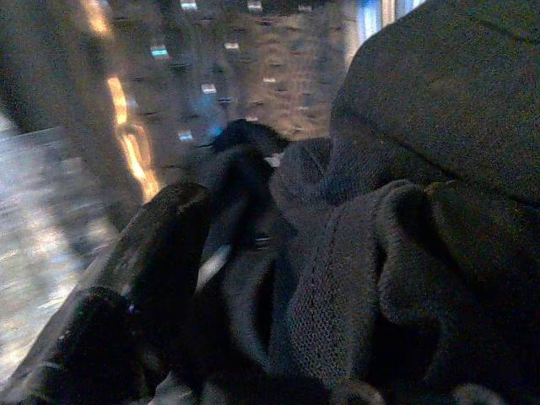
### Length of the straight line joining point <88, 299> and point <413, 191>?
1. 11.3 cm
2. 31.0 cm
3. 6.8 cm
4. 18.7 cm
3

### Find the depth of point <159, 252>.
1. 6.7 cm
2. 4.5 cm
1

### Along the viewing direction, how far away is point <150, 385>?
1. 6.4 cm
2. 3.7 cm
1

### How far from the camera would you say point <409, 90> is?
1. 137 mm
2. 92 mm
2

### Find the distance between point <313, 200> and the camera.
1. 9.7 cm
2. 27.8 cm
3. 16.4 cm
1

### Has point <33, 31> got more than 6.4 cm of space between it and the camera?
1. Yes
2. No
1

